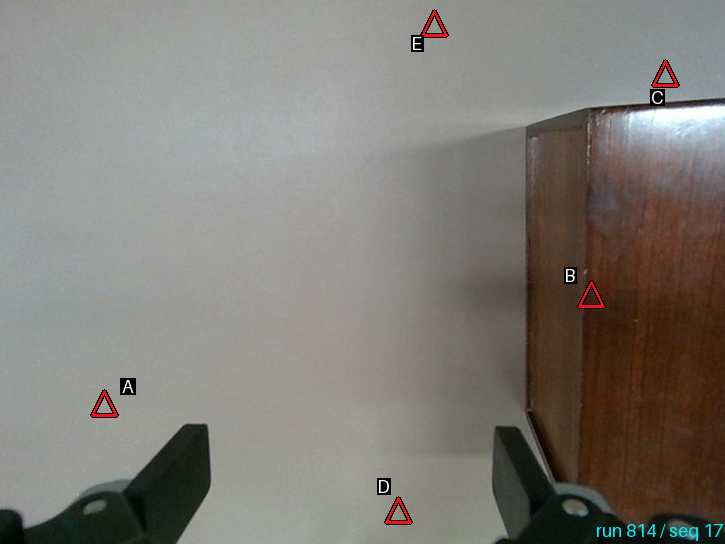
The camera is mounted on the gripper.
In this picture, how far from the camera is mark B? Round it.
Approx. 34 cm
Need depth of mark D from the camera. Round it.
Approx. 65 cm
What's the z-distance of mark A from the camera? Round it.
Approx. 67 cm
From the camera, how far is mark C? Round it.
Approx. 49 cm
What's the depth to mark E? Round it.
Approx. 51 cm
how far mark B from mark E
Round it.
Approx. 34 cm
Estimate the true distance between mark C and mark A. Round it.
Approx. 79 cm
